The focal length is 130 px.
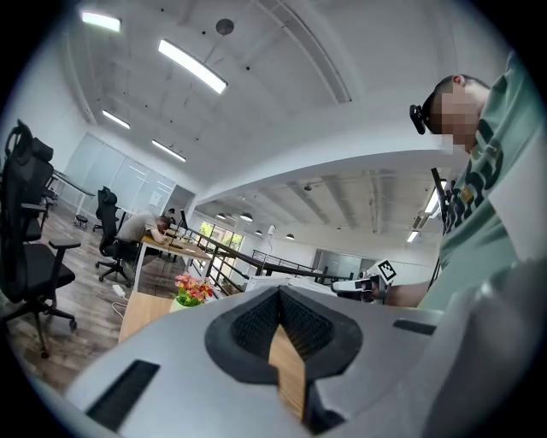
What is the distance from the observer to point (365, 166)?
104.6cm

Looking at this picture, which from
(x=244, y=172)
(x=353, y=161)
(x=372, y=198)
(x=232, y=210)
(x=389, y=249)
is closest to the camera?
(x=353, y=161)

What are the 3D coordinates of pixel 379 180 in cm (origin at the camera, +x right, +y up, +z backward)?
(248.3, 100.5, -251.2)

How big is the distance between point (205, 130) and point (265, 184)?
2.948m

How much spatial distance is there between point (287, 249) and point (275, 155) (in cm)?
567.5

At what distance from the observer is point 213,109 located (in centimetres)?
230.0

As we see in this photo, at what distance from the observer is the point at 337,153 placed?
3.828 feet

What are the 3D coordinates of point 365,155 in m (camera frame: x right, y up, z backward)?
(0.800, 0.598, -0.943)

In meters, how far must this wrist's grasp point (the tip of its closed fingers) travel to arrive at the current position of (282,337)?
0.637

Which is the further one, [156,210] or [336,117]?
[156,210]

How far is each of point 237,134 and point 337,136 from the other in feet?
9.167

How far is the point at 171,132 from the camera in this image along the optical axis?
3196 mm

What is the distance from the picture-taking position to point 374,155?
89.2 centimetres

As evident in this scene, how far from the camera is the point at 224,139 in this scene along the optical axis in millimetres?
3249

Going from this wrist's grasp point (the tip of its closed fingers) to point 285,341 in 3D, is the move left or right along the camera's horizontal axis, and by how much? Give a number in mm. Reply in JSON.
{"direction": "right", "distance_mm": 39}

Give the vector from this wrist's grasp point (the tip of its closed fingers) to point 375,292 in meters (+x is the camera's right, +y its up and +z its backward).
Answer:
(0.247, -0.126, -0.147)

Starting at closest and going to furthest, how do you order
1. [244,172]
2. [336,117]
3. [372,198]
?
[336,117], [244,172], [372,198]

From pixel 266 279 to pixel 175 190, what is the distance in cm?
557.6

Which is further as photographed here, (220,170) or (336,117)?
(220,170)

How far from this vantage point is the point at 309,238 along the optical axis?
21.895ft

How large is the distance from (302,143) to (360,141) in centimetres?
84.7

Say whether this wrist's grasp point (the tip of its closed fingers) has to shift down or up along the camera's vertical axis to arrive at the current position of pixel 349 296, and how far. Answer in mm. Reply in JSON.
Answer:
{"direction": "down", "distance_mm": 129}

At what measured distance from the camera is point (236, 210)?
22.017 feet

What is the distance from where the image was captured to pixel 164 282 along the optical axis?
5.668 ft

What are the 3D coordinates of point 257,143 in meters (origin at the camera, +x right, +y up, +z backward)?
(-0.433, 1.896, -2.806)

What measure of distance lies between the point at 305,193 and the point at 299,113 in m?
3.146

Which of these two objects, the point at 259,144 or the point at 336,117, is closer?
the point at 336,117
